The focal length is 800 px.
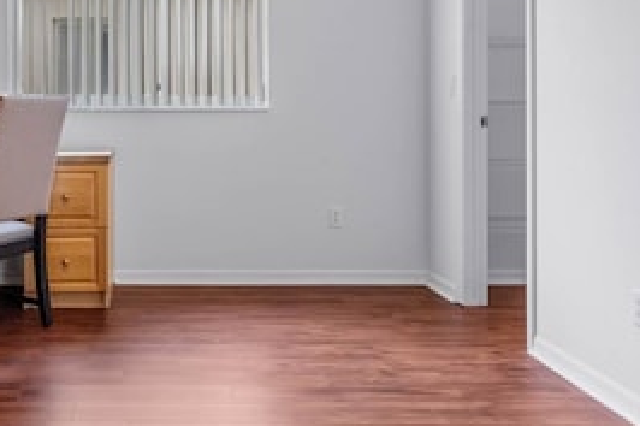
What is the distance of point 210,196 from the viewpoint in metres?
4.46

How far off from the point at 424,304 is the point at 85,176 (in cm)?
181

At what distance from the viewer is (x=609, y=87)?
292 cm

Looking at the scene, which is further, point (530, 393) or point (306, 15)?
point (306, 15)

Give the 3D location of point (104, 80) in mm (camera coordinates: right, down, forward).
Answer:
(-1177, -721, 4241)

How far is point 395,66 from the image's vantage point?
459 centimetres

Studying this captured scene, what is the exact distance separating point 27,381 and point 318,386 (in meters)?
1.05

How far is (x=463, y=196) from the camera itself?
13.9 feet

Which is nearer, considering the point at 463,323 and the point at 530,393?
the point at 530,393

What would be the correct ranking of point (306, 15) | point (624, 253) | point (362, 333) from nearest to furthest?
point (624, 253), point (362, 333), point (306, 15)

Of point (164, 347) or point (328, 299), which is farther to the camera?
point (328, 299)

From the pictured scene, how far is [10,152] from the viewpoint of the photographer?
3.15m

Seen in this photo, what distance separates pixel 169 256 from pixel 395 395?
186 cm

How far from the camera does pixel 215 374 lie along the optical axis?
307 centimetres

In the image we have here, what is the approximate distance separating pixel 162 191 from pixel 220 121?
0.51 m

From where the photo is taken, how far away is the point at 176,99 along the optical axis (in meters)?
4.35

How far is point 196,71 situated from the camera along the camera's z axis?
4354mm

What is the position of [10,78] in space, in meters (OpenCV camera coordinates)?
(-1.69, -0.73, 4.12)

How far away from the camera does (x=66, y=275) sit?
3.83 m

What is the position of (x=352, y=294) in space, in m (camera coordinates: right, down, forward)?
(0.14, 0.42, 4.43)

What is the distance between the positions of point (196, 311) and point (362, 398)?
125cm

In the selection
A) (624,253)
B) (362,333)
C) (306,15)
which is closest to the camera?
(624,253)

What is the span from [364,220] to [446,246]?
0.45 meters
